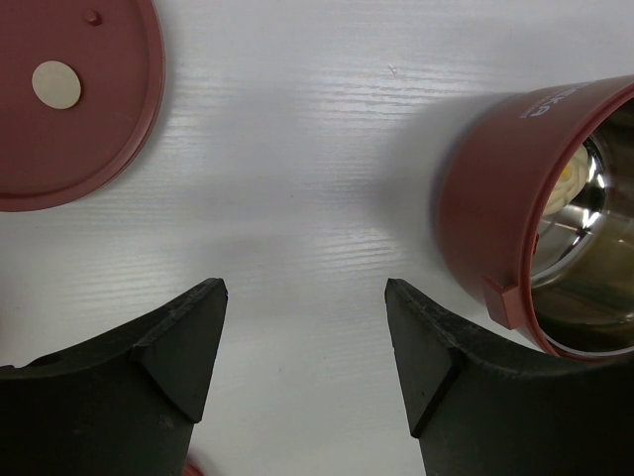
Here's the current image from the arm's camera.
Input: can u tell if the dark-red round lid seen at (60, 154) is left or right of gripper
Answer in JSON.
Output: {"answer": "left"}
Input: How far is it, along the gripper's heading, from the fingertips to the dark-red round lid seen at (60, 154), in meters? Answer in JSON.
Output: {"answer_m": 0.072}
